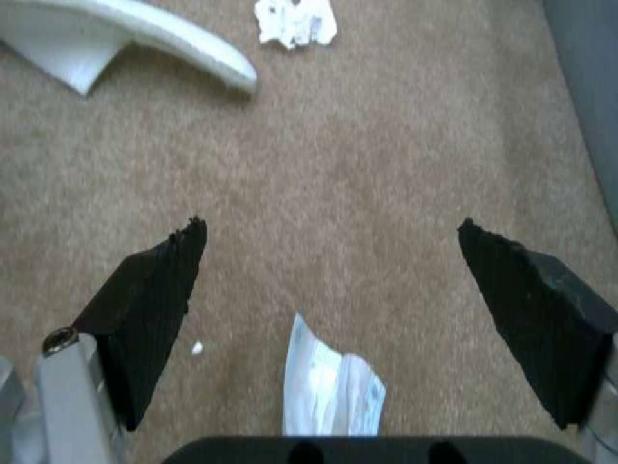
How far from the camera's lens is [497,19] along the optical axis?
59.2 centimetres

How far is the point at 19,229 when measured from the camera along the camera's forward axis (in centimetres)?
20.8

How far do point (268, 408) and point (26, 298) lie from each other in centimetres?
15.5

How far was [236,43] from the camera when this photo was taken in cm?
36.0

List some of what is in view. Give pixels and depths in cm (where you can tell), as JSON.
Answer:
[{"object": "crumpled tissue", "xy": [296, 19]}, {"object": "small white paper scrap", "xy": [331, 388], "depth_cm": 20.6}]

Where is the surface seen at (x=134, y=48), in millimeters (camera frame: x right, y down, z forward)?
(-177, -140, 316)

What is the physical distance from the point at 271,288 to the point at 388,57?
32.0 cm

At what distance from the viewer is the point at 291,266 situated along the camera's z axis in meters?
0.242

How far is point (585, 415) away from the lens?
7.7 centimetres

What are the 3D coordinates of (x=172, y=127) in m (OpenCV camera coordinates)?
(-0.122, -0.071, 0.279)

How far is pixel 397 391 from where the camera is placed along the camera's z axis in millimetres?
216

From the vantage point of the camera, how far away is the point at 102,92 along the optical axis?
0.916ft

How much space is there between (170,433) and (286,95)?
0.852 ft

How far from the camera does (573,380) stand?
0.077 meters

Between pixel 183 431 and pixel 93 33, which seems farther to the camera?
pixel 93 33

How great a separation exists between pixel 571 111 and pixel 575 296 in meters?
0.552

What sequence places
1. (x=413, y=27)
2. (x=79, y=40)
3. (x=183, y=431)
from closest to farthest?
(x=183, y=431) < (x=79, y=40) < (x=413, y=27)
